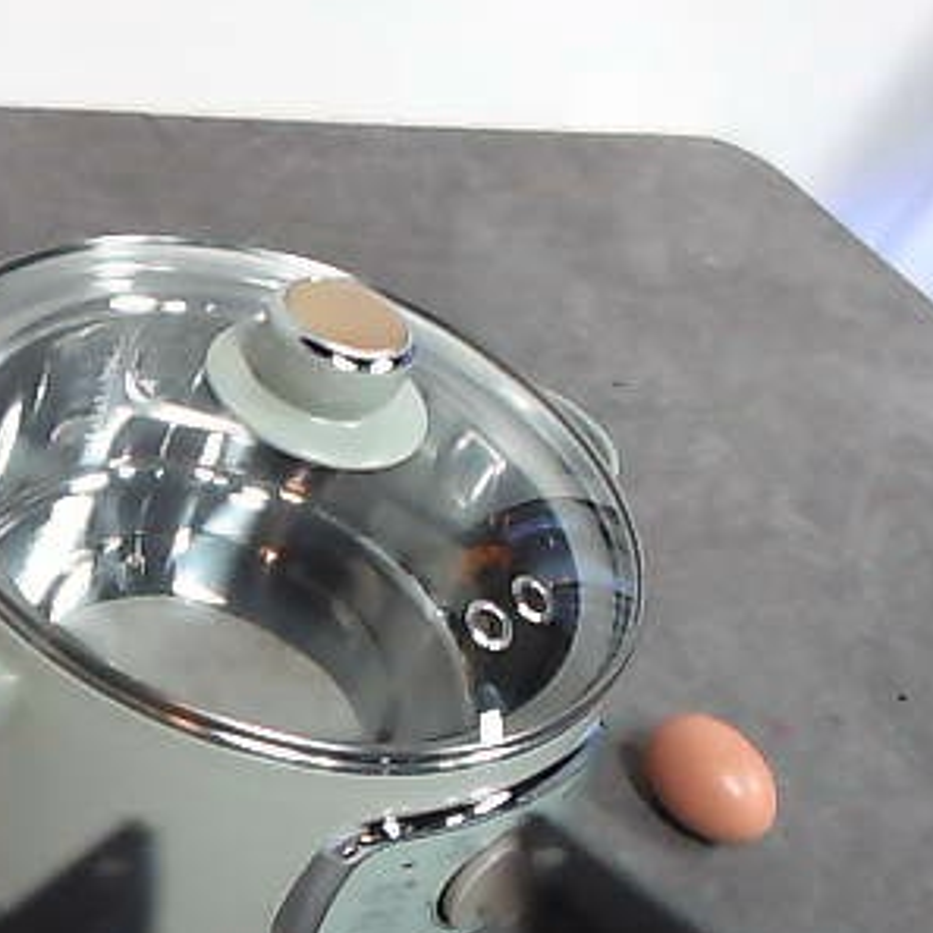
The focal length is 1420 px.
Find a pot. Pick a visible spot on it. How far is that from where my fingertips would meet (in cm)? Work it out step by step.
Where the fingertips would meet: pixel (333, 864), depth ~ 13.3 cm
Pot: pixel (152, 796), depth ~ 37.0 cm
Ahead = object depth - fingertip depth = 37.0 - 13.3 = 23.7 cm
Right of the fingertips ~ -4.7 cm
Down from the fingertips ~ 3.0 cm
Distance = sqrt(ahead**2 + right**2 + down**2) = sqrt(23.7**2 + (-4.7)**2 + 3.0**2) = 24.3 cm
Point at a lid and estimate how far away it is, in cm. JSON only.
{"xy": [262, 494], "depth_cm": 54.1}
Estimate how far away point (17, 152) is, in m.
0.80
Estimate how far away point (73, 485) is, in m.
0.51
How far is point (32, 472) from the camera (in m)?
0.49
